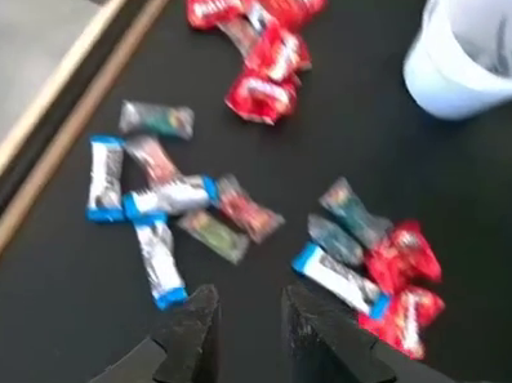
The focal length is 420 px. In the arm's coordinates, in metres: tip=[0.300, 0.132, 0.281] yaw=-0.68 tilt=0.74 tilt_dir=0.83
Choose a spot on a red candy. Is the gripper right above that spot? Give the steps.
Red candy: at (401, 258)
Going straight down, the gripper lands at: (209, 377)
Error right in the image ~ 0.190 m
Error up in the image ~ 0.113 m
Image right, in the arm's axes = (cos(yaw), sin(yaw)) = (cos(-0.68), sin(-0.68)) = (0.778, -0.629)
Image up, in the arm's axes = (-sin(yaw), cos(yaw)) = (0.629, 0.778)
Move = error right * image right + error up * image up = 0.190 * (0.778, -0.629) + 0.113 * (0.629, 0.778) = (0.219, -0.032) m
Goal = tip + move = (0.300, 0.132) + (0.219, -0.032) = (0.519, 0.100) m
Distance to move = sqrt(0.219**2 + (-0.032)**2) = 0.221 m
Lined up (within 0.02 m)? 0.221 >= 0.02, so no
